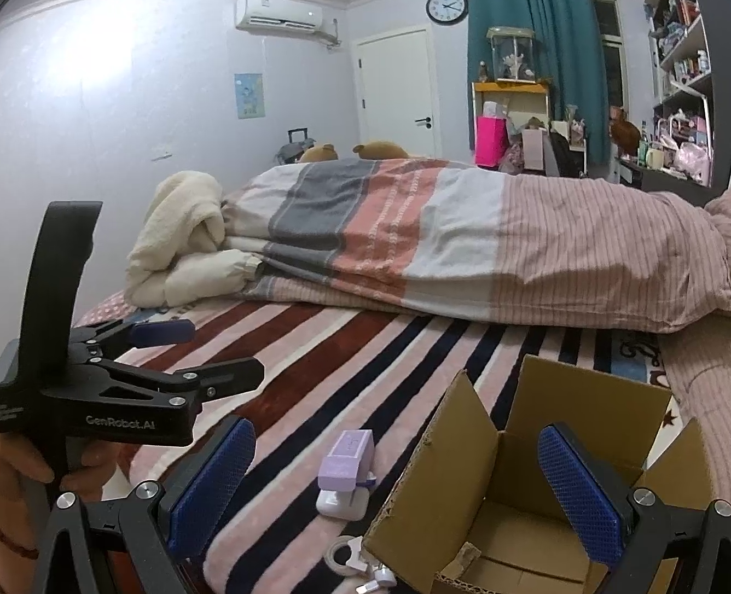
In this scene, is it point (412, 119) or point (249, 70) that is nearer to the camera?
point (249, 70)

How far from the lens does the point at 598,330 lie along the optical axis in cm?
53.4

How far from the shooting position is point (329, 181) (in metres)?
0.794

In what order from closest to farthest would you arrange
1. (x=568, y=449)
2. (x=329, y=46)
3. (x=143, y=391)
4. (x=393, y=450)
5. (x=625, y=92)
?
(x=568, y=449)
(x=143, y=391)
(x=393, y=450)
(x=625, y=92)
(x=329, y=46)

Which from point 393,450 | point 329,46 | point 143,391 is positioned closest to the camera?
point 143,391

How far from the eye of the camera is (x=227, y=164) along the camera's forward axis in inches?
91.56

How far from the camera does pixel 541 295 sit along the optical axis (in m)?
0.497

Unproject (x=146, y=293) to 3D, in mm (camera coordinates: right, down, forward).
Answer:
(-590, -20, 773)

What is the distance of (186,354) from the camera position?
595 mm

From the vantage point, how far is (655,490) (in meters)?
0.150

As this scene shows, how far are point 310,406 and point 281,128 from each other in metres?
2.795

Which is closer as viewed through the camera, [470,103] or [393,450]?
[393,450]

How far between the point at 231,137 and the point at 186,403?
2.716 meters

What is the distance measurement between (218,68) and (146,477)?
9.016ft

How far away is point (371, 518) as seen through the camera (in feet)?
0.963

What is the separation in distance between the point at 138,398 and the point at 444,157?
10.879 feet

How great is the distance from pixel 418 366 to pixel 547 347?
0.758 feet

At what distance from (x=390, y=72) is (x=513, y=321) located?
3.342 meters

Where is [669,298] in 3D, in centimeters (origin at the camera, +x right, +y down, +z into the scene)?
(46.4, -0.9, 36.2)

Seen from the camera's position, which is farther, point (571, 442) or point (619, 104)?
point (619, 104)

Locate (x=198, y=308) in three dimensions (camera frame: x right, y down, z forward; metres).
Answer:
(-0.418, 0.021, 0.771)

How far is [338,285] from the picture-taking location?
68.9 cm

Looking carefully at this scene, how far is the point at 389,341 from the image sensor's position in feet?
1.914
